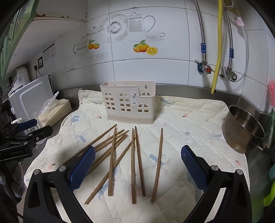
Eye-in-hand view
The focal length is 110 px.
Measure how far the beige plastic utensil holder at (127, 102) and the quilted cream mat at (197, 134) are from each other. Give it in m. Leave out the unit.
0.260
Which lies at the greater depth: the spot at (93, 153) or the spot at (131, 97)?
spot at (131, 97)
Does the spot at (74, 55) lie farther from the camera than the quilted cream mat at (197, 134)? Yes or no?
yes
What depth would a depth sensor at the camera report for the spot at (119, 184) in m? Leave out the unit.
0.199
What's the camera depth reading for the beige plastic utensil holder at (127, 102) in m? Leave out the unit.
0.351
